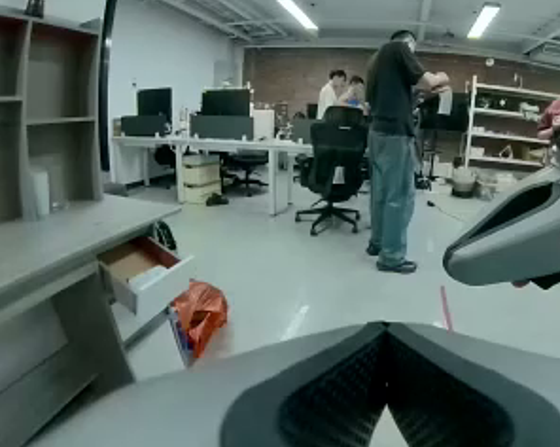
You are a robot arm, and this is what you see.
Q1. How far is pixel [144, 347] from pixel [409, 124], in m? Leave out the unit.
A1. 1.79

Q2. How far is pixel [409, 124] from me, looking through this camera, in m? Leave out the unit.
A2. 1.64

Q3. Estimate how far pixel [192, 59] lies from pixel [218, 25] in the physical scene. Answer in m. Leave out the unit.
A3. 0.73

Q4. Need the closer of pixel [309, 36] and pixel [343, 161] to the camera.
A4. pixel [343, 161]

